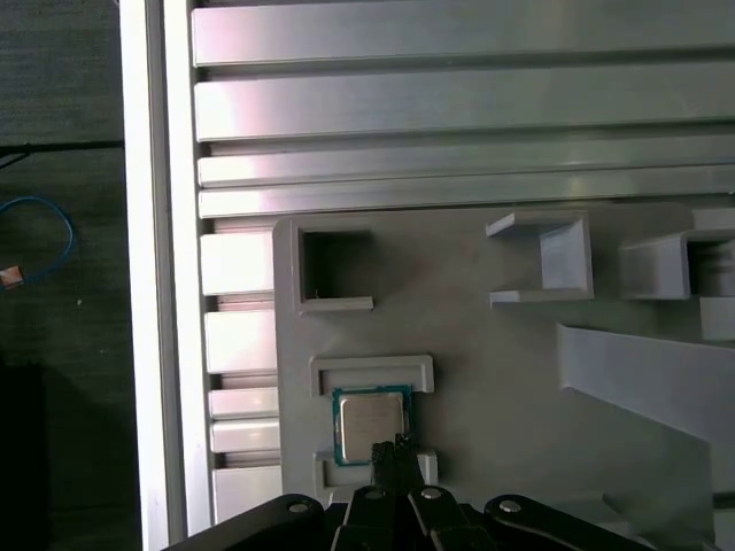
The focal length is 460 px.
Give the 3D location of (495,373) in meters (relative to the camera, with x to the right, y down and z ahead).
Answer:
(0.064, 0.047, 0.228)

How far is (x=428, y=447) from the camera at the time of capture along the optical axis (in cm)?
22.5

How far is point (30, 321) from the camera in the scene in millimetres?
1062

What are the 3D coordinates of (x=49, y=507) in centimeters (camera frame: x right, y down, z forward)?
(-74.0, 52.8, 104.5)

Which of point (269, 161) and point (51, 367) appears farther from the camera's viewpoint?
point (51, 367)

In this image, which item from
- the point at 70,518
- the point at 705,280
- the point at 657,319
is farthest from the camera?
the point at 70,518

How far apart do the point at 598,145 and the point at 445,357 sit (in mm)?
140

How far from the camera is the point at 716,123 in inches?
9.59

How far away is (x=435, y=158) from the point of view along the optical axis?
23.8 cm

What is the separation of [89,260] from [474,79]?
110.6 cm

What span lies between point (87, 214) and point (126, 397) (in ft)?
1.47

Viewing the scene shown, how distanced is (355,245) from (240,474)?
130 millimetres

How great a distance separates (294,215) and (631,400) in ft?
0.56

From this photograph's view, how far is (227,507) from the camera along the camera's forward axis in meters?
0.23

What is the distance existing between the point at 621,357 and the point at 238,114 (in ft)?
0.70

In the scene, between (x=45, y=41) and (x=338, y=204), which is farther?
(x=45, y=41)

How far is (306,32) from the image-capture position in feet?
0.78

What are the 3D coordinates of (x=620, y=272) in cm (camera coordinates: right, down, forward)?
(13.0, -0.4, 23.1)

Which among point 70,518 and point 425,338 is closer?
point 425,338

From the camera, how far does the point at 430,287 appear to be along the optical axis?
228 mm

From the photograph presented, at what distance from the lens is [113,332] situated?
3.492ft

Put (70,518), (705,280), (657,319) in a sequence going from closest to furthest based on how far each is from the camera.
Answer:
1. (705,280)
2. (657,319)
3. (70,518)

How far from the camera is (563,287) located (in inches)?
8.26
